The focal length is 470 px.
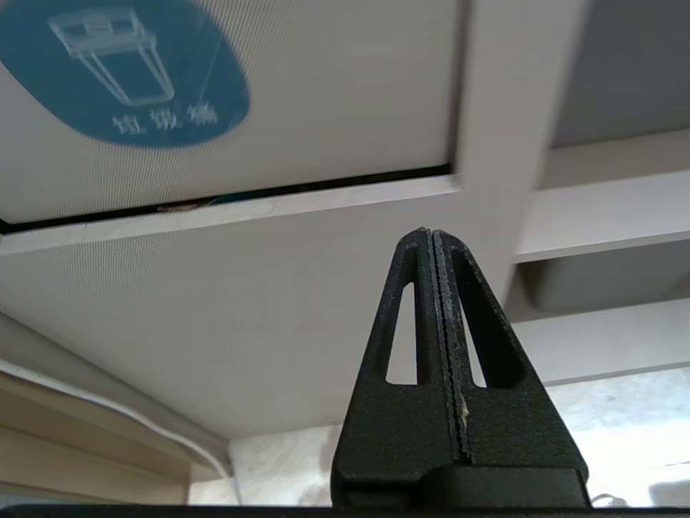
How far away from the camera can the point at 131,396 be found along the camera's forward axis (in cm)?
50.5

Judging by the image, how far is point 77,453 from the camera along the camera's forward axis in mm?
509

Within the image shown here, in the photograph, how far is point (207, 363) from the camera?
1.553 feet

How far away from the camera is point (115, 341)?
41.4 cm

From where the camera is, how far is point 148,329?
1.309ft

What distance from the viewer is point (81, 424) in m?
0.475

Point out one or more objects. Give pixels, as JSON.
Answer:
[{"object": "blue oval sticker", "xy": [118, 70]}]

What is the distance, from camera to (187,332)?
0.411 m

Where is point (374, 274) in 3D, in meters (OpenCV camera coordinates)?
(0.024, 0.012, 0.363)

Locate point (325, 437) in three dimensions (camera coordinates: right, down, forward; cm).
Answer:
(-2.8, 27.7, 73.0)

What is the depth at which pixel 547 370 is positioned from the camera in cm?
71.9
